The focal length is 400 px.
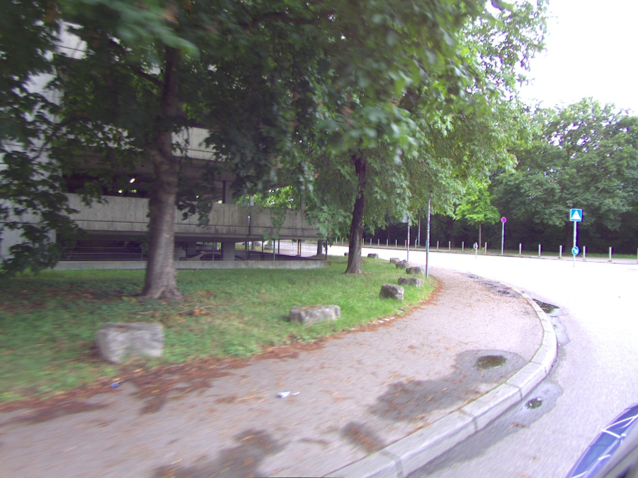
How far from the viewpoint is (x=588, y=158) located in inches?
1227

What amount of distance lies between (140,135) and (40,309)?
2916mm

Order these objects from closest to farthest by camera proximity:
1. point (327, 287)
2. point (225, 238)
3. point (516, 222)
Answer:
1. point (327, 287)
2. point (225, 238)
3. point (516, 222)

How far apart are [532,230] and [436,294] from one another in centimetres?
3957

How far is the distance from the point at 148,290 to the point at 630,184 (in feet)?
116

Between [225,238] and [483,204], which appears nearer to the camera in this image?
[225,238]

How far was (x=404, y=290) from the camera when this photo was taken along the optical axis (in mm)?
8155

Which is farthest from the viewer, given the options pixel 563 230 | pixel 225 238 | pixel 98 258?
pixel 563 230

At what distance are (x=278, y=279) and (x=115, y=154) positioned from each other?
206 inches

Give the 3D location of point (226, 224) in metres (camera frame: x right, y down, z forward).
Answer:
(-3.80, -0.60, 15.97)

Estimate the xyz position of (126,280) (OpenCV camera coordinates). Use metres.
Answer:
(-4.46, 0.92, 8.93)

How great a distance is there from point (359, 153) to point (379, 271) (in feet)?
15.8

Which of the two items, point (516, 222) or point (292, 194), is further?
point (516, 222)

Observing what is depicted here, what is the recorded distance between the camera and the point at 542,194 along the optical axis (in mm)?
32261

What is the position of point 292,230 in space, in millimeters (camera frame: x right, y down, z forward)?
(-1226, -377, 17535)

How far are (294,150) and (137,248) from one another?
141 ft

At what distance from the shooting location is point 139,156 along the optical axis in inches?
569

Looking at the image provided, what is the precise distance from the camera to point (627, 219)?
125 feet

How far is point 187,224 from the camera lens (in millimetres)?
15139

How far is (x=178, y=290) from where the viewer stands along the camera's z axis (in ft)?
26.0

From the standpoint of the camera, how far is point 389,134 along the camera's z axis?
3192 mm

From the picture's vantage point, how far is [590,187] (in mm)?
34113

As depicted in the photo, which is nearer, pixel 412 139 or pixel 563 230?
pixel 412 139
